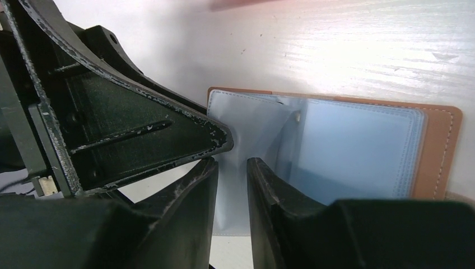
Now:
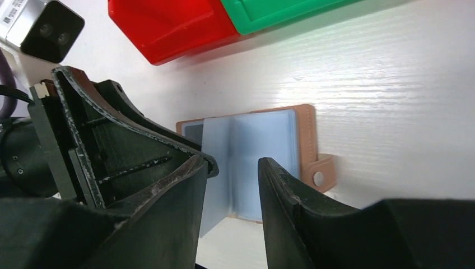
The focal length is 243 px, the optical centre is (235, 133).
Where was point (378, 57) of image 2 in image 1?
out of view
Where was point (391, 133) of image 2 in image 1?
out of view
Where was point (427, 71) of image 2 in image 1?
out of view
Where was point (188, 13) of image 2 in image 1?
out of view
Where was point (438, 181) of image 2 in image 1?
out of view
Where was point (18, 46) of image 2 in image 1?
out of view
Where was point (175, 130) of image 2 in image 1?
[206, 95]
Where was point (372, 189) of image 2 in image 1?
out of view
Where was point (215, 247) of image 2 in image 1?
[240, 256]
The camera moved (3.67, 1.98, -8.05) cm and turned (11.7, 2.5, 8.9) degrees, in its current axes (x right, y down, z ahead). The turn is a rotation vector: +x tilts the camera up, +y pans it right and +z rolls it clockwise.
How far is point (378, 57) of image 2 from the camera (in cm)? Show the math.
In image 1: out of view, so can't triangulate
Depth ≈ 17.2 cm
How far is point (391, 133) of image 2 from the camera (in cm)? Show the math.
In image 1: out of view, so can't triangulate
Depth ≈ 16.8 cm
